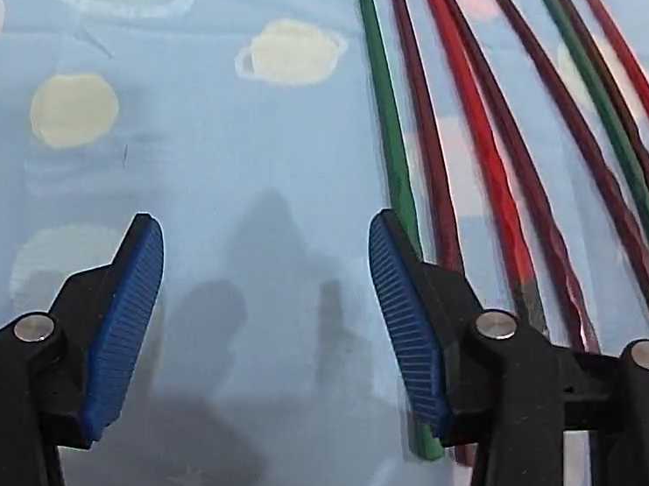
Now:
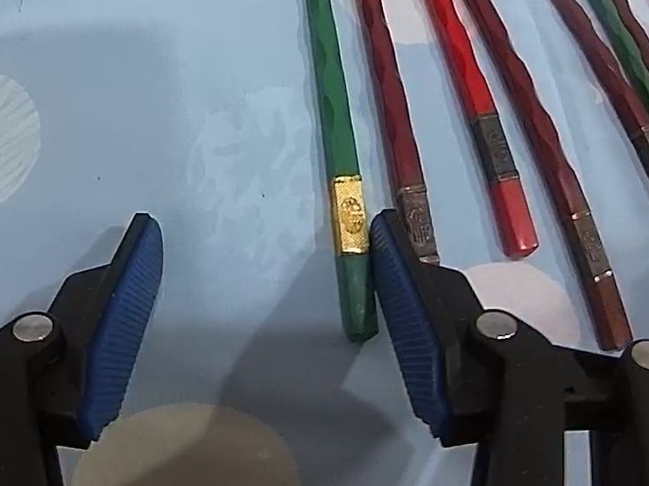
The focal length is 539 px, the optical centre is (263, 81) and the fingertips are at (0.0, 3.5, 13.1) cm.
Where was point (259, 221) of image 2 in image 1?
[343, 374]
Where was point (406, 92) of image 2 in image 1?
[464, 264]
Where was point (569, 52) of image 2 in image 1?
[600, 218]
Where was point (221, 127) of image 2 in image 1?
[311, 292]
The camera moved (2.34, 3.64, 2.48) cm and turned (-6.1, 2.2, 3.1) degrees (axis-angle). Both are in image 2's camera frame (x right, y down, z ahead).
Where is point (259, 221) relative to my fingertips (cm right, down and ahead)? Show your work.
Match in image 1: (343, 374)
Lens distortion: too large to triangulate
Depth ≈ 12.8 cm
Right of the camera = (x − centre x) × depth / focal length = (259 − 263) × 12.8 / 539 = -0.1 cm
Down from the camera = (y − centre y) × depth / focal length = (221 − 81) × 12.8 / 539 = 3.3 cm
Offset = (right, down, depth) − fingertips = (-0.1, 3.3, 12.8) − (0.0, 3.5, 13.1) = (-0.1, -0.2, -0.3) cm
Between the fingers? yes
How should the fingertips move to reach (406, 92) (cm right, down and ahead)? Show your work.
Match in image 1: (464, 264)
Lens distortion: too large to triangulate
Depth ≈ 14.8 cm
Right of the camera = (x − centre x) × depth / focal length = (406 − 263) × 14.8 / 539 = 3.9 cm
Down from the camera = (y − centre y) × depth / focal length = (92 − 81) × 14.8 / 539 = 0.3 cm
Offset = (right, down, depth) − fingertips = (3.9, 0.3, 14.8) − (0.0, 3.5, 13.1) = (3.9, -3.2, 1.7) cm
Between the fingers? no
